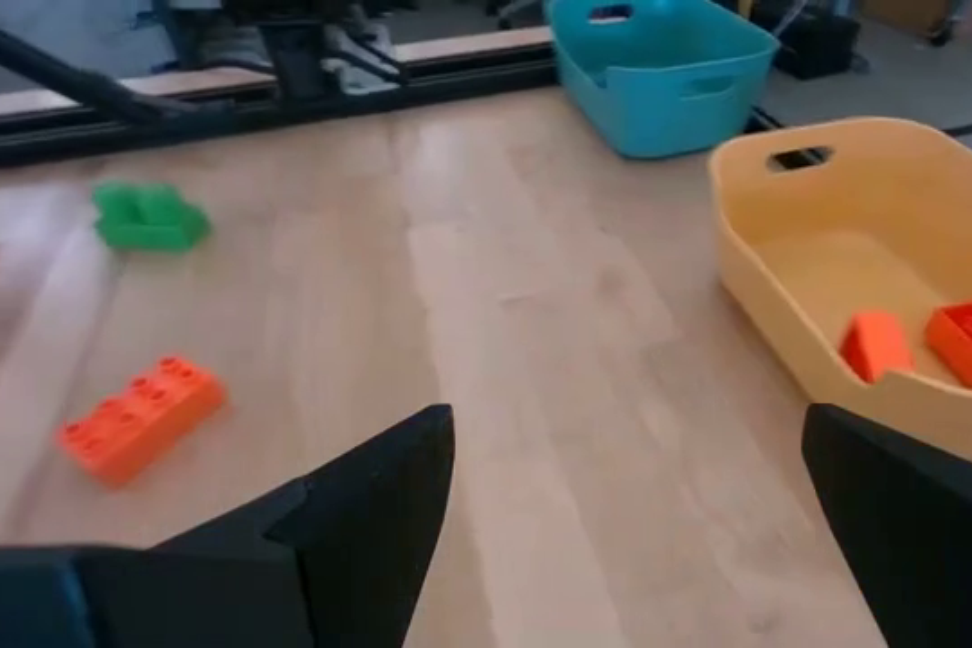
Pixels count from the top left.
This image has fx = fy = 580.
If someone blew on the orange-red block at pixel (135, 423) from the side facing away from the middle of the photo, which way would it drift in the image, right or left?
Right

Using clock directions with 12 straight ahead, is the orange-red block at pixel (135, 423) nearer 9 o'clock or 3 o'clock for someone behind the camera facing the same way?
9 o'clock

If the image were displayed upside down on a monitor, which of the green block at pixel (148, 222) or the orange-red block at pixel (135, 423) would a viewer see further up the screen?
The orange-red block

